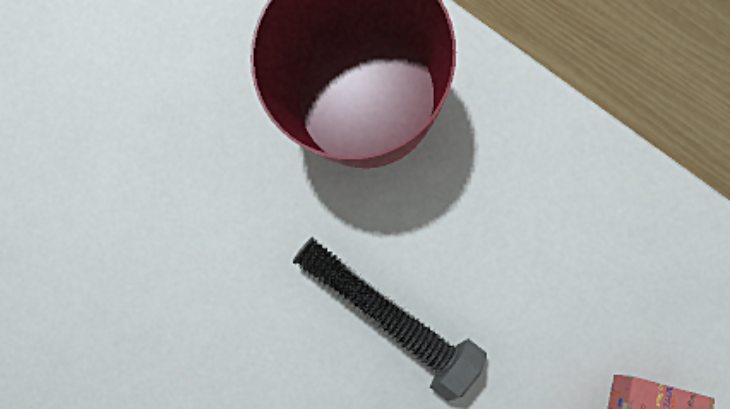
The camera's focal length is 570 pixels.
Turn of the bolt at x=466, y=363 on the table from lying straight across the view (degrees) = 37
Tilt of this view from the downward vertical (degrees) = 5
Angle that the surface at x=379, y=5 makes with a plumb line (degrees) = 4
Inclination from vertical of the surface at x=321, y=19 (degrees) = 4
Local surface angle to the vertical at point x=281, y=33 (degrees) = 3
